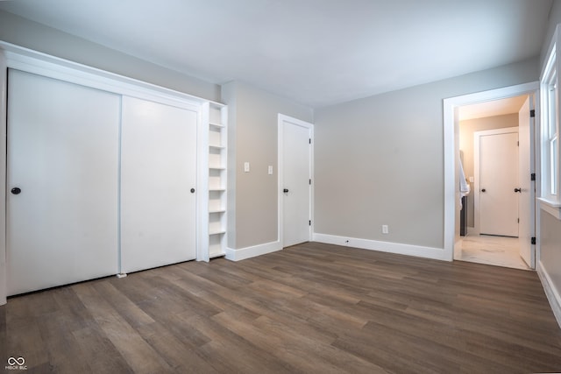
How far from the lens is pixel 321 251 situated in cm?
390

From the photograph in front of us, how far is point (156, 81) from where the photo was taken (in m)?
3.02

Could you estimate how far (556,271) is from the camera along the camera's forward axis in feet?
6.70

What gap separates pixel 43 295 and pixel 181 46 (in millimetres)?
2597

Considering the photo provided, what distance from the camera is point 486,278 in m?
2.72

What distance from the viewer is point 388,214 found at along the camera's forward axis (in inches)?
152

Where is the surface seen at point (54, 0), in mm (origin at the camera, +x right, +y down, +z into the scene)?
(-1698, -1404, 1956)

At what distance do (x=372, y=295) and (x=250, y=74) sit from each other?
284cm

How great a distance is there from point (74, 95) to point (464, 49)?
3872mm

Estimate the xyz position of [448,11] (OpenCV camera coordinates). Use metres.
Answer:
(1.33, -1.39, 2.06)

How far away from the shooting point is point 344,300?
2182mm

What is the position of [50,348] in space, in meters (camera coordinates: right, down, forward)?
(-1.35, 0.95, 1.53)

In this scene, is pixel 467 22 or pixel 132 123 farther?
pixel 132 123

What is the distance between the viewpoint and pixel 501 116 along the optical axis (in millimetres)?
5082

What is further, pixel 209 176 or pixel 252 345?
pixel 209 176

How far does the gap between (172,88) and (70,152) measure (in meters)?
1.31

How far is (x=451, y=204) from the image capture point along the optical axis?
334cm

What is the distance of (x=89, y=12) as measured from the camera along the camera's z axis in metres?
2.10

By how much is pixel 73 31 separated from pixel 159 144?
1238 millimetres

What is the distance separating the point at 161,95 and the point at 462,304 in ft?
12.0

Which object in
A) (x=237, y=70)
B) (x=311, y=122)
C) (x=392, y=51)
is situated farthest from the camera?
(x=311, y=122)

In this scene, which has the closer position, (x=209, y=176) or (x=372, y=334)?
(x=372, y=334)

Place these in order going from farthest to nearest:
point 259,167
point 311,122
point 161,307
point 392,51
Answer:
point 311,122
point 259,167
point 392,51
point 161,307
